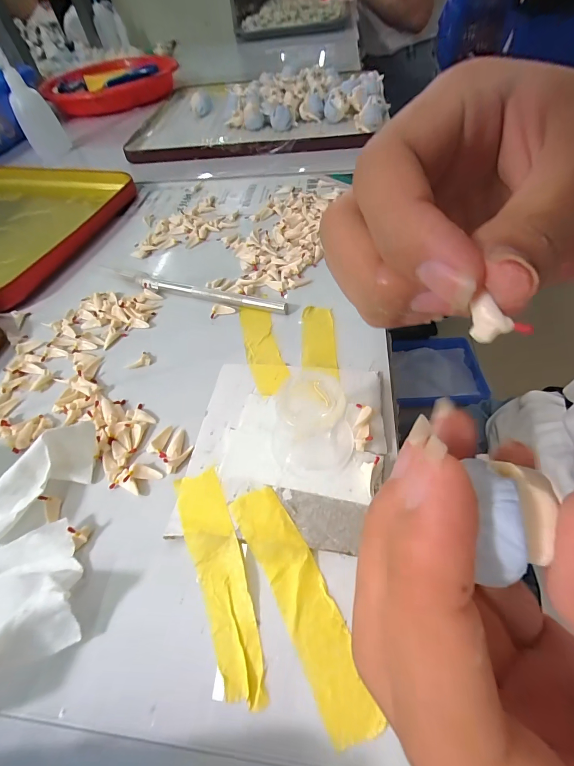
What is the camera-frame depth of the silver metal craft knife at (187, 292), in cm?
23.3
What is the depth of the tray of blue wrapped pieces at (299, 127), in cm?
42.7
